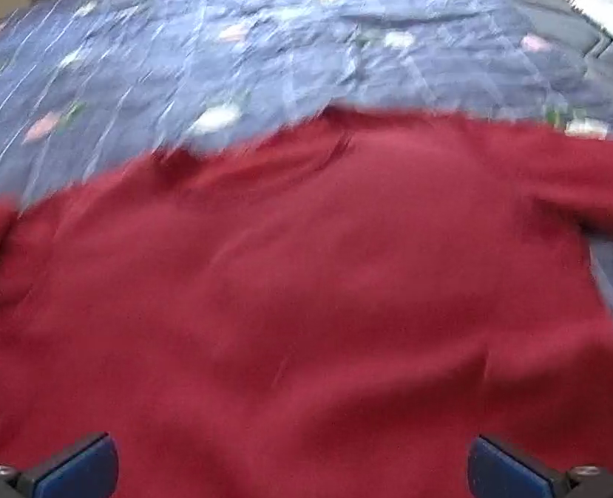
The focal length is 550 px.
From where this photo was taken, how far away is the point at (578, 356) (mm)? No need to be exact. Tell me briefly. That's 255 mm.
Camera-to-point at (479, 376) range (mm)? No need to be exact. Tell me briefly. I'd say 271 mm.
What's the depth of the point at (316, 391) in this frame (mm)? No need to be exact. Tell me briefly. 272 mm, roughly.
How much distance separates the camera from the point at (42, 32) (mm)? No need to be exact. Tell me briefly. 897 mm from the camera.
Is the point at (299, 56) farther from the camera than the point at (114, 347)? yep
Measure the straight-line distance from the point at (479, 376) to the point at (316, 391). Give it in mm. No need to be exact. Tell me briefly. 86 mm or so.
